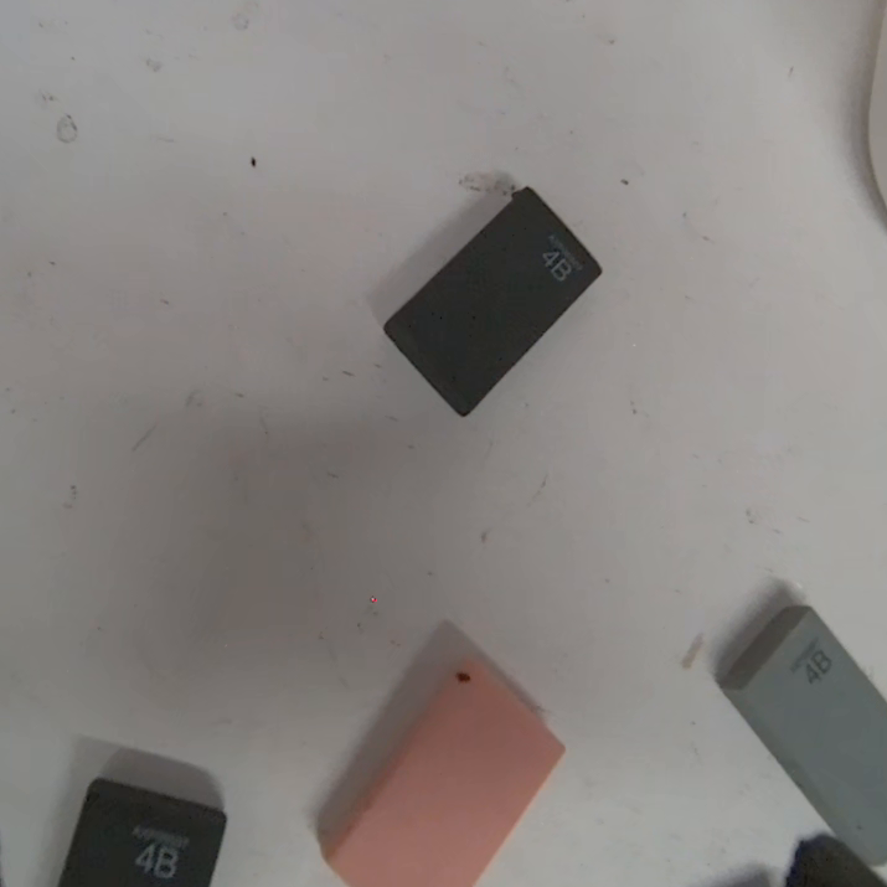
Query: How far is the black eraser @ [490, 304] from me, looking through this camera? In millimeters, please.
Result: 177 millimeters
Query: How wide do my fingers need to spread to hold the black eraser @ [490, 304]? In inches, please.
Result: 0.9 inches
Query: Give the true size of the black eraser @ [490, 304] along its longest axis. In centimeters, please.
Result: 4.5 centimeters
